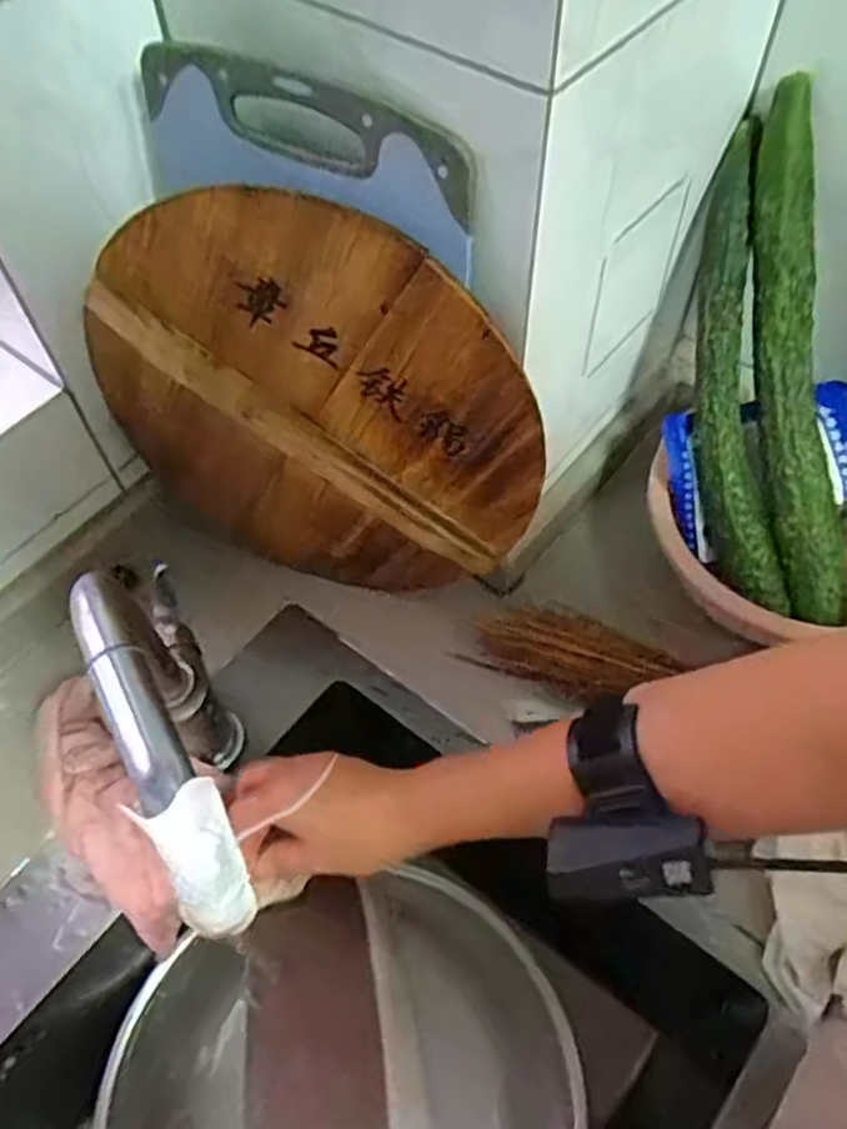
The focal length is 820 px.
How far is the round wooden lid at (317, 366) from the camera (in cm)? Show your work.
Endpoints: (101, 395), (535, 395)
Real size ≈ 27.7 cm
Size in the image = 535 - 101 = 434 px
Distance = focal length * real size / size in the image = 820 * 27.7 / 434 = 52.3 cm
